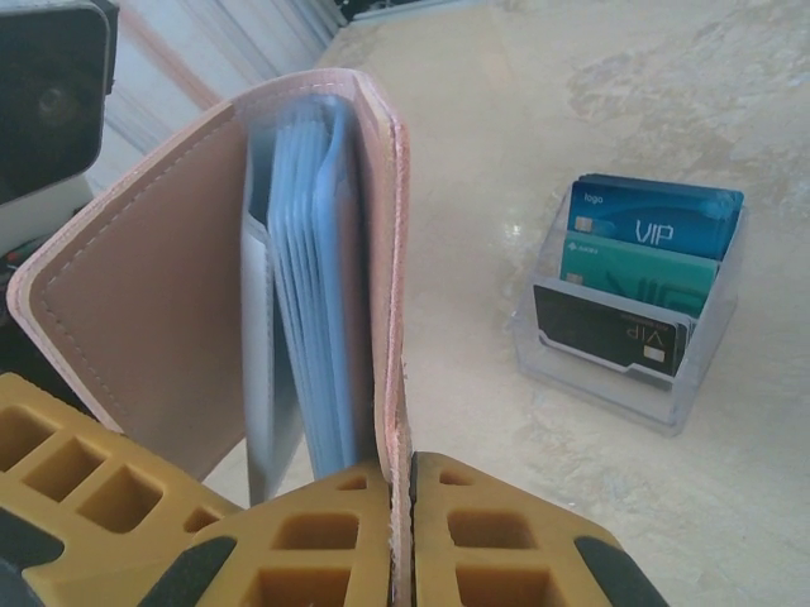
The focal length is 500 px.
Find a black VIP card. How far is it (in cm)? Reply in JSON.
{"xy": [623, 334], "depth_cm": 28.4}
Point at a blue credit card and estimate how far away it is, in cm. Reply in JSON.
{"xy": [690, 220], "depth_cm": 27.4}
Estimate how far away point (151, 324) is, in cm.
10.9
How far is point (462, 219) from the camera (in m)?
0.450
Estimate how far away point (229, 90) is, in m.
0.747
